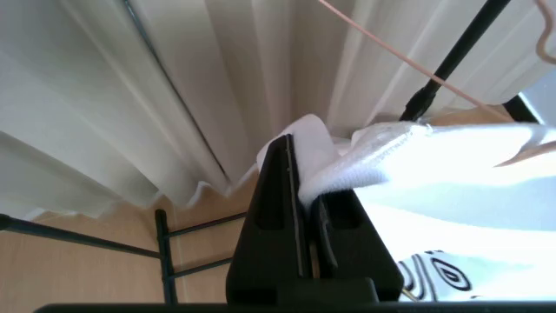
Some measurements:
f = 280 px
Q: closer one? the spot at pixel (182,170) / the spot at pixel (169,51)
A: spot at pixel (169,51)
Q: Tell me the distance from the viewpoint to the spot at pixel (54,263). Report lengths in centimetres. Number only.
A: 120
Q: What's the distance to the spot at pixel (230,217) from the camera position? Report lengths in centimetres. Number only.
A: 125
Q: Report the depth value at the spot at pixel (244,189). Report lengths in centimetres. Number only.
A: 130
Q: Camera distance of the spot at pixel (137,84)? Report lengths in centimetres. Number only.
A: 63
